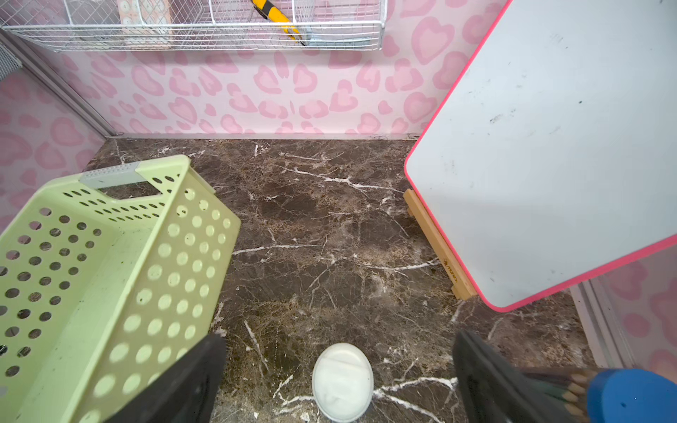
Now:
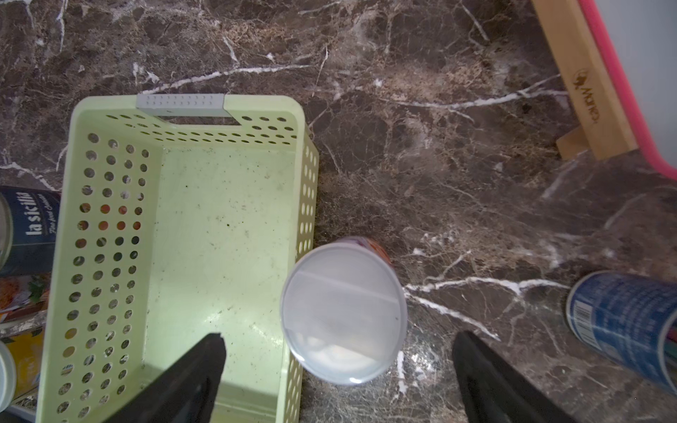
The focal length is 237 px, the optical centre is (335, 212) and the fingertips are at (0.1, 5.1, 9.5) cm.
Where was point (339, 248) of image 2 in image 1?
[341, 346]
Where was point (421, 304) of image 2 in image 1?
[392, 401]
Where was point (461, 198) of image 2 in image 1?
[407, 322]
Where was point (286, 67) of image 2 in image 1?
[303, 245]
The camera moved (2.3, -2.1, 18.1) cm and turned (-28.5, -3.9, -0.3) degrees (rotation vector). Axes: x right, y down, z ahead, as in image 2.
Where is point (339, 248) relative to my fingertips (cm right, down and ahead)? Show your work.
In image 1: (341, 346)
Lens distortion: small, but non-square pixels can throw off triangulation
Depth by eye ≈ 12.2 cm
Right of the camera ≈ 0.2 cm
Down from the camera ≈ 1.7 cm
Offset = (right, down, depth) - fingertips = (0.2, 1.7, 12.2) - (0.1, 5.1, 9.5) = (0.1, -3.4, 2.7) cm
If I closed now, would that point be between the fingertips? no
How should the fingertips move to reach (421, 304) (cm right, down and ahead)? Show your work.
In image 1: (392, 401)
Lens distortion: small, but non-square pixels can throw off triangulation
Depth by eye ≈ 22.8 cm
Right of the camera ≈ 8.2 cm
Down from the camera ≈ 8.3 cm
Offset = (right, down, depth) - fingertips = (8.2, 8.3, 22.8) - (0.1, 5.1, 9.5) = (8.1, 3.2, 13.3) cm
If I closed now, would that point be between the fingertips? no
